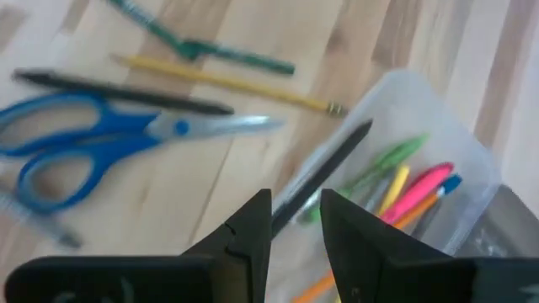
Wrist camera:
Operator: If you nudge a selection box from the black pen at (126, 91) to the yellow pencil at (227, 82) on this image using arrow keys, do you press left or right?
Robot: right
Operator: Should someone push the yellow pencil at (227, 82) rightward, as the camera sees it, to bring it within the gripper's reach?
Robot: yes
